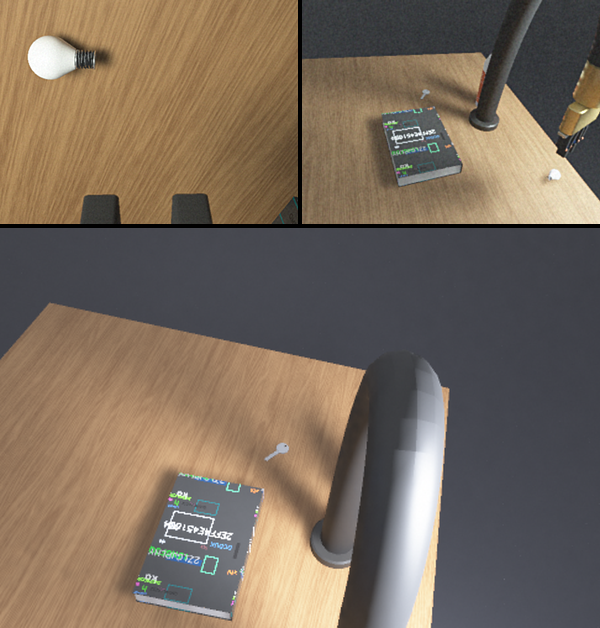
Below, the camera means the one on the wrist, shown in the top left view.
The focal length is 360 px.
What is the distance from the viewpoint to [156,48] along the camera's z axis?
0.231 meters

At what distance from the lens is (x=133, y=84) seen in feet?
0.807

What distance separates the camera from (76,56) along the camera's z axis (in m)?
0.214

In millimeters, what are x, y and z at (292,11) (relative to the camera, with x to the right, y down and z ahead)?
(85, -59, 219)

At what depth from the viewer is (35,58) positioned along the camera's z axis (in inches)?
8.15

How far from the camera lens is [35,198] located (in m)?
0.310

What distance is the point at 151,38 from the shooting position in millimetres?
227

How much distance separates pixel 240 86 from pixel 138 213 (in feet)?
0.489

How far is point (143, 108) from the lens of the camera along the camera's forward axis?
0.258m

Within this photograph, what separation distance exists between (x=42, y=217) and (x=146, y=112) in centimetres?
14.9

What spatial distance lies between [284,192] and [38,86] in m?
0.217

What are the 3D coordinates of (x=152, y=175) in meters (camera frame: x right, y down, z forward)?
(0.003, 0.051, 0.296)

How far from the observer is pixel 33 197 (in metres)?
0.309

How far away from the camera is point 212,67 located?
9.44 inches

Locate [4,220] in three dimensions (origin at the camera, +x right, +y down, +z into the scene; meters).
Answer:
(-0.132, 0.099, 0.327)
